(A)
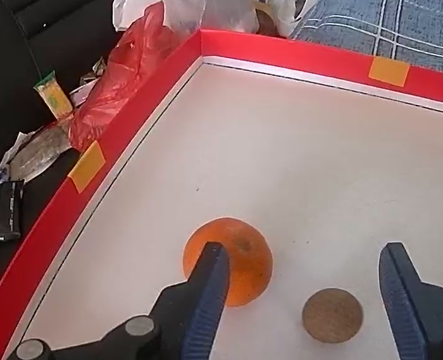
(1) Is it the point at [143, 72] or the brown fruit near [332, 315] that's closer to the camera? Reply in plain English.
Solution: Of the point at [143, 72] and the brown fruit near [332, 315], the lower depth value goes to the brown fruit near [332, 315].
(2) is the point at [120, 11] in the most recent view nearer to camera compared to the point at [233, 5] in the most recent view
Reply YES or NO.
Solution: NO
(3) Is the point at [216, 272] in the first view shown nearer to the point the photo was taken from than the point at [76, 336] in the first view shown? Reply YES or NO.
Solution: YES
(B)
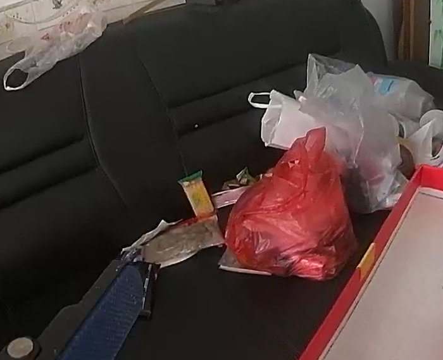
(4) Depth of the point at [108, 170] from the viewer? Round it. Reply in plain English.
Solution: The range from the camera to the point at [108, 170] is 87 centimeters.
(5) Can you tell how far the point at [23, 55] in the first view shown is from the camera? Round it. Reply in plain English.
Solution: The distance from the camera to the point at [23, 55] in the first view shown is 77 centimeters.
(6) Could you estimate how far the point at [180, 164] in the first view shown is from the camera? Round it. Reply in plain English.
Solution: Relative to the camera, the point at [180, 164] in the first view shown sits at a depth of 21 centimeters.
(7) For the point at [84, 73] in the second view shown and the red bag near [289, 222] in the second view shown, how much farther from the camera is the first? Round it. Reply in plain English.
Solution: The depth of the point at [84, 73] in the second view shown exceeds that of the red bag near [289, 222] in the second view shown by 20 centimeters.
